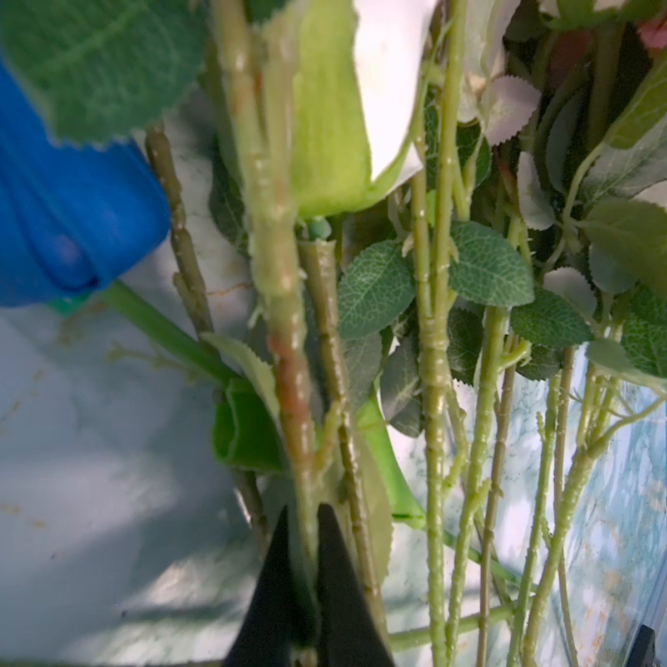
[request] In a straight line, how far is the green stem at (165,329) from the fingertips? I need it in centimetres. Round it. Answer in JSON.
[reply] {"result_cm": 6}
